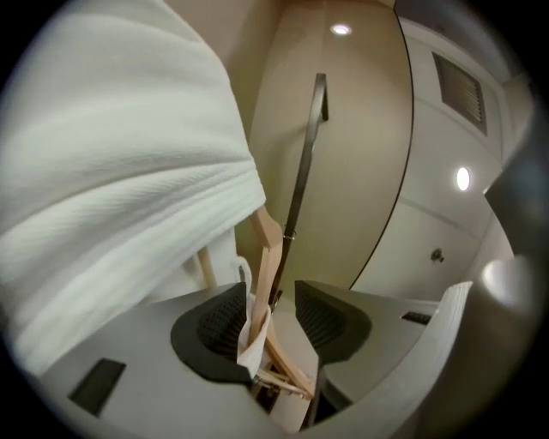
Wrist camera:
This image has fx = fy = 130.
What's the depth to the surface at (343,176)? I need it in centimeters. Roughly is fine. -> The camera's distance to the surface at (343,176) comes out to 38cm.
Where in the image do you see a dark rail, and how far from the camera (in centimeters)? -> (304,163), 23cm
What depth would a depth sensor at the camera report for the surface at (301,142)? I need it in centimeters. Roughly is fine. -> By my estimate, the surface at (301,142) is 40cm from the camera.
